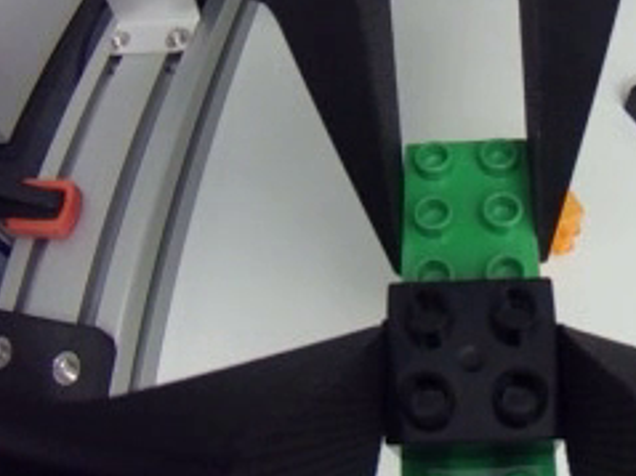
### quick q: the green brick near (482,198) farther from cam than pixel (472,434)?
yes

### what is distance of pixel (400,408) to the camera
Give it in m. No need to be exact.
0.10 m

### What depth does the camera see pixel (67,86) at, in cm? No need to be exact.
144 cm

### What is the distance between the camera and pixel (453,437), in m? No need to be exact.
0.10 m

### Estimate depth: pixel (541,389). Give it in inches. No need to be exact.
4 in

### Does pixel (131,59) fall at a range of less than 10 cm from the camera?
no

